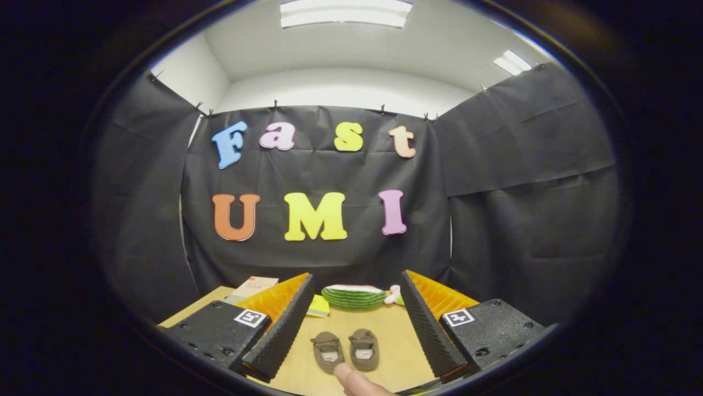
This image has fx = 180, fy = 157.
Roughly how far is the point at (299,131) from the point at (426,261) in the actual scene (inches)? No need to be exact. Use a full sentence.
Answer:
From the point at (299,131) to the point at (426,261) it is 55 in.
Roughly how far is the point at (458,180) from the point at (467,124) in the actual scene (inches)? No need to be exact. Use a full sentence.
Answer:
From the point at (458,180) to the point at (467,124) it is 19 in.
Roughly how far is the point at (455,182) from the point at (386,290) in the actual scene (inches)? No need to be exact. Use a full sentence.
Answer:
From the point at (455,182) to the point at (386,290) it is 38 in.
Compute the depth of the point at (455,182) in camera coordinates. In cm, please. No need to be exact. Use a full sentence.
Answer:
The depth of the point at (455,182) is 113 cm.
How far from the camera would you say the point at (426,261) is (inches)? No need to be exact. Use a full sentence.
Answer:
Along the camera's viewing axis, the point at (426,261) is 43 in out.
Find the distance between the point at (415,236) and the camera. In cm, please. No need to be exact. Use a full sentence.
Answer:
The point at (415,236) sits 113 cm from the camera.
